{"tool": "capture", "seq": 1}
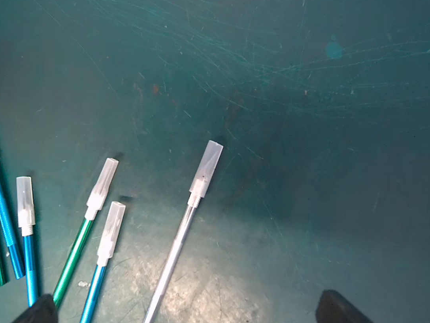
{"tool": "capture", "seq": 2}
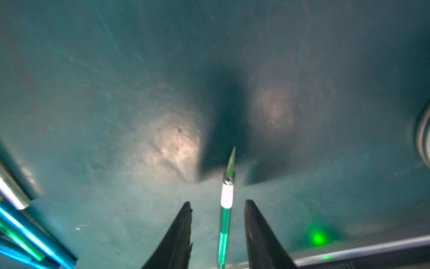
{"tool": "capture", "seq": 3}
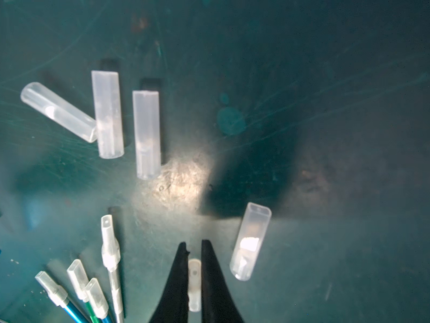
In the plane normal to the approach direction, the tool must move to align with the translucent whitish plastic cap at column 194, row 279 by 0.2cm right and 1.6cm down.
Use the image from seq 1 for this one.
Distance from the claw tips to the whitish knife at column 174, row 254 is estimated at 11.6cm.
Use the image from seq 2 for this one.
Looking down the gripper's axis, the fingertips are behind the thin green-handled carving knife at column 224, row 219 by 1.4cm.
